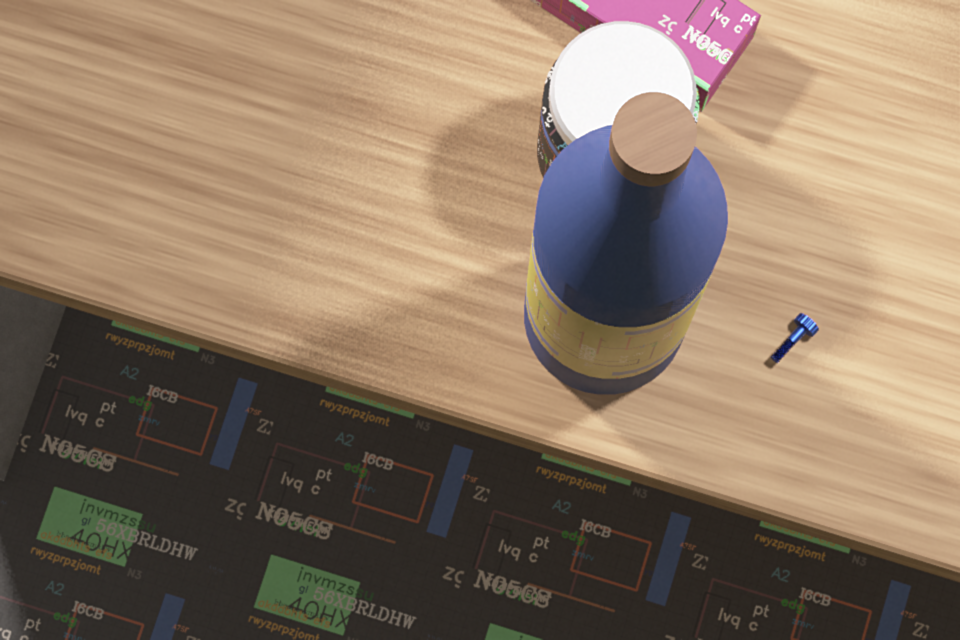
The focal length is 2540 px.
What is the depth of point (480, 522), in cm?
207.3
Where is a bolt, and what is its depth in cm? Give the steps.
Location: (796, 335)
Edges: (772, 359), (811, 319)
Apparent size = √((811 − 772)² + (359 − 319)²) = 56 px
True size ≈ 2.6 cm
Distance = focal length × true size ÷ apparent size = 2540 × 2.6 ÷ 56 = 117.9 cm
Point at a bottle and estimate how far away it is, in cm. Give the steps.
Location: (623, 247)
Edges: (533, 230), (719, 255)
Apparent size = √((719 − 533)² + (255 − 230)²) = 188 px
True size ≈ 7.4 cm
Distance = focal length × true size ÷ apparent size = 2540 × 7.4 ÷ 188 = 100.0 cm
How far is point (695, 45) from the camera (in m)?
1.177
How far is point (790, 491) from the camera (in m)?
1.169
